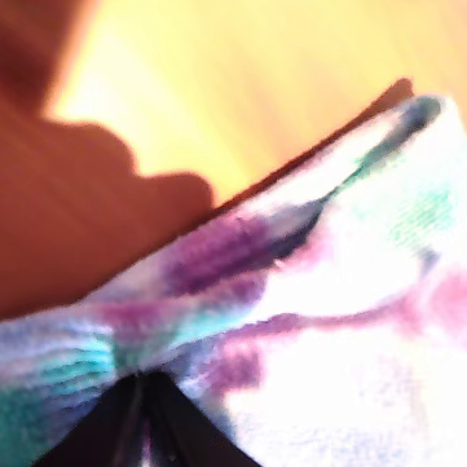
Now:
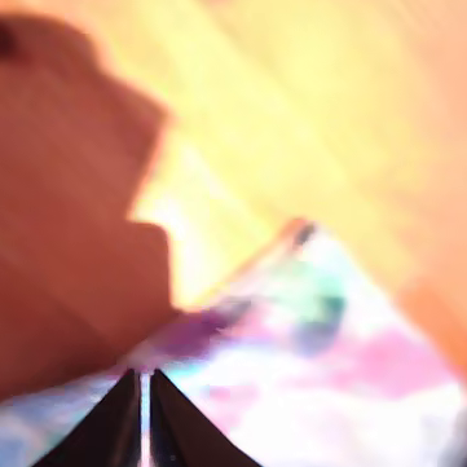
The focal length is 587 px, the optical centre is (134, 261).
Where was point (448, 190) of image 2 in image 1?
out of view
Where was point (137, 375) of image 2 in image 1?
on the gripper
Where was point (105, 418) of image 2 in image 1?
on the gripper
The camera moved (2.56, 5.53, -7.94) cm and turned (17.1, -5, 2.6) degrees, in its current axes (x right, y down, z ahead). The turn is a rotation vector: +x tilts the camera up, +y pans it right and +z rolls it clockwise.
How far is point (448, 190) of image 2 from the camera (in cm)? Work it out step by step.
Same point in image 1: out of view, so can't triangulate
Depth ~ 20.1 cm
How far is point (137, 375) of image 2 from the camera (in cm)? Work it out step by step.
Same point in image 1: it moves with the camera, so can't triangulate
Depth ~ 12.7 cm
